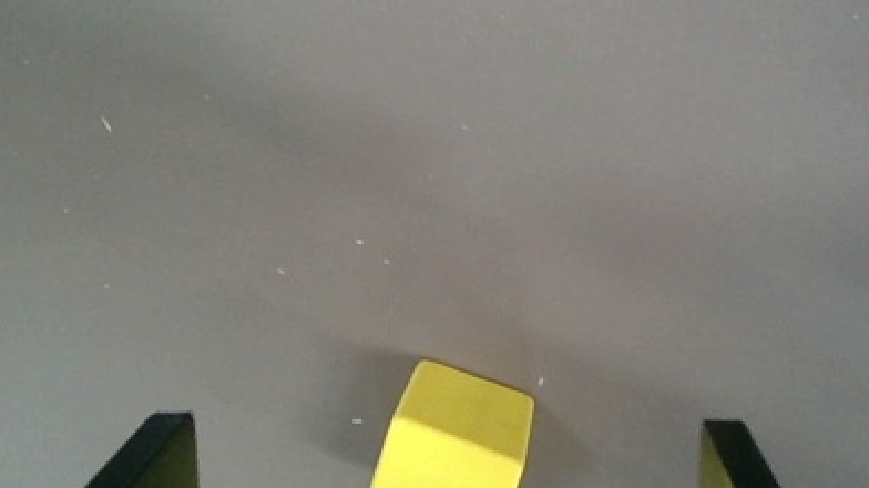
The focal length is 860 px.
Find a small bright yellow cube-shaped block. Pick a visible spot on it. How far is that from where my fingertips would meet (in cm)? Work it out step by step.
Where the fingertips would meet: pixel (456, 440), depth ≈ 16.4 cm
Small bright yellow cube-shaped block: pixel (451, 466), depth ≈ 29.8 cm
Ahead = object depth - fingertip depth = 29.8 - 16.4 = 13.4 cm
Right of the fingertips ≈ -1.1 cm
Down from the fingertips ≈ 5.8 cm
Distance = √(ahead² + right² + down²) = √(13.4² + (-1.1)² + 5.8²) = 14.6 cm
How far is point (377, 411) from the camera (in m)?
0.35
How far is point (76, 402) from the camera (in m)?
0.36
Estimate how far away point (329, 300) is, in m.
0.34
